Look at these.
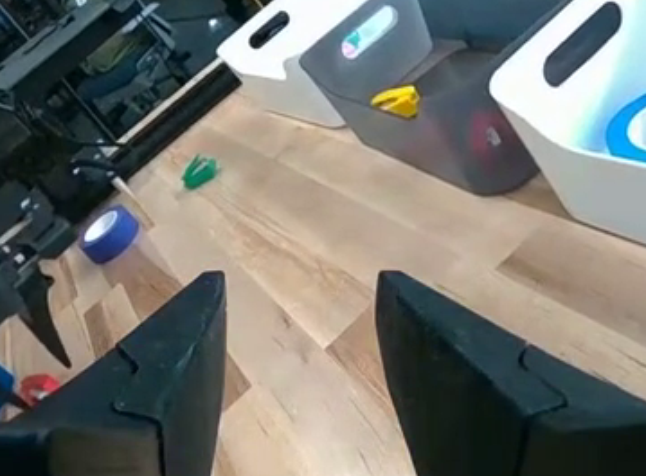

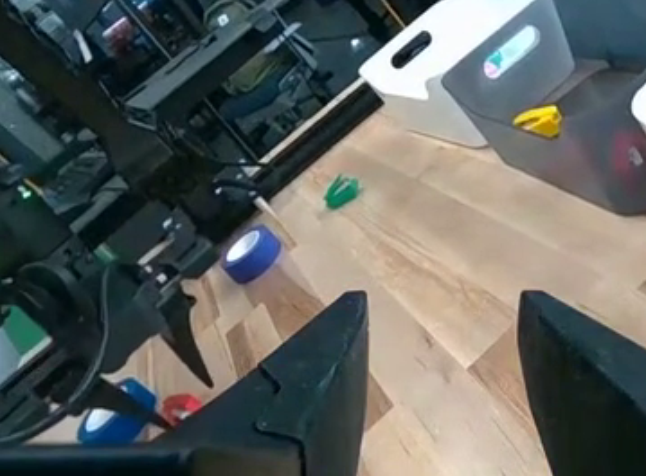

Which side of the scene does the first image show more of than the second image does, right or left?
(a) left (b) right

(b)

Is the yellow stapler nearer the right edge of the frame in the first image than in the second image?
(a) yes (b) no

(b)

